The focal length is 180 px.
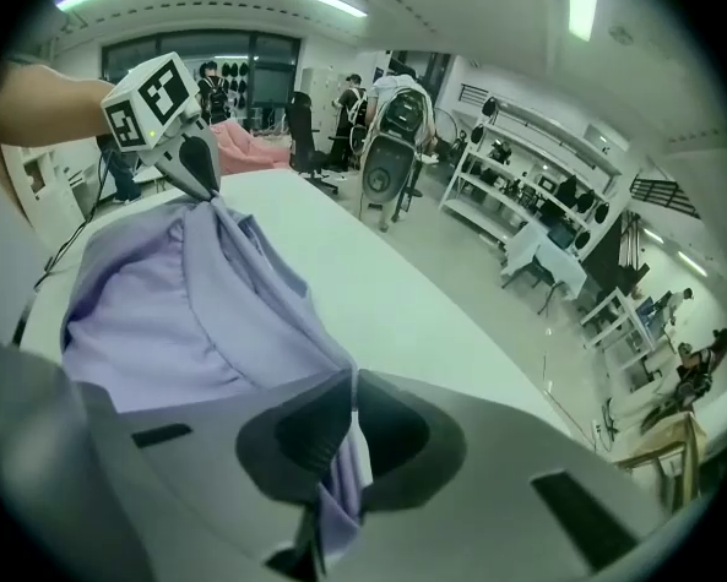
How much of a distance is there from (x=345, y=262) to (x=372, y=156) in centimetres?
121.4

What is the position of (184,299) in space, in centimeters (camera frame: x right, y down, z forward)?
(-17.3, 1.1, 13.6)

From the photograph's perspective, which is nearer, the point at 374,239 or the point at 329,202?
the point at 374,239

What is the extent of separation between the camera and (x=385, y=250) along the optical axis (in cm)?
26.4

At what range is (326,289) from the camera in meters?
0.193

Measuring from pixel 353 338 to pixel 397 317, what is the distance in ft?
0.176

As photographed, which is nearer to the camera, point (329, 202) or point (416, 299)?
point (416, 299)

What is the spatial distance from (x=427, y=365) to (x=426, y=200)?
3.213m

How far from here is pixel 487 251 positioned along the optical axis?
214.0cm

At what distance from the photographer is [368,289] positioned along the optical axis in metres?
0.206

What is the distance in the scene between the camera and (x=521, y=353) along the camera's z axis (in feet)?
3.978

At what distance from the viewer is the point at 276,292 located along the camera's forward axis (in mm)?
133

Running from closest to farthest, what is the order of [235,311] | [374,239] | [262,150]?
[235,311] < [374,239] < [262,150]

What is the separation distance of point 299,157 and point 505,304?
2.539 metres

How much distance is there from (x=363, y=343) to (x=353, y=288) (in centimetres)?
6.5

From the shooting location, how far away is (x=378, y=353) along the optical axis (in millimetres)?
161

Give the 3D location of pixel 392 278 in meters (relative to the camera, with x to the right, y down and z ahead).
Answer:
(0.037, -0.015, 0.228)

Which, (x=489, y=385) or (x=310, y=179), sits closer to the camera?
(x=489, y=385)

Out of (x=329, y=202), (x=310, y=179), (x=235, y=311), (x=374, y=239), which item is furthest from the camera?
(x=310, y=179)

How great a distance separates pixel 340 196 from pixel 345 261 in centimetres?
227.9

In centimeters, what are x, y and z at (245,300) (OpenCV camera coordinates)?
(-9.1, 0.8, 12.8)

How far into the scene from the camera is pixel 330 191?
7.199ft

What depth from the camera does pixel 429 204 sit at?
272.2cm
